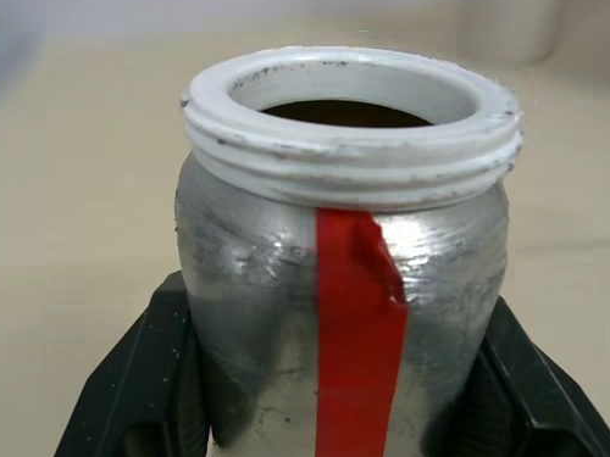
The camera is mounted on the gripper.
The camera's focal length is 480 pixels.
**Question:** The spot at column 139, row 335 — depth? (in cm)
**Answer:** 6.6 cm.

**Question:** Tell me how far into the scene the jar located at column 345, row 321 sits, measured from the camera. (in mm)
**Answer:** 55 mm.

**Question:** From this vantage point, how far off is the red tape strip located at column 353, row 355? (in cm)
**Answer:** 5.6 cm.

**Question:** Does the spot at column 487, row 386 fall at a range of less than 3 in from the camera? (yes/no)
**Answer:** Yes.

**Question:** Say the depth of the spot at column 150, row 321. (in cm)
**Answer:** 6.8 cm.

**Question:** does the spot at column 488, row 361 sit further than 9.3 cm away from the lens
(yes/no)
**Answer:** No.

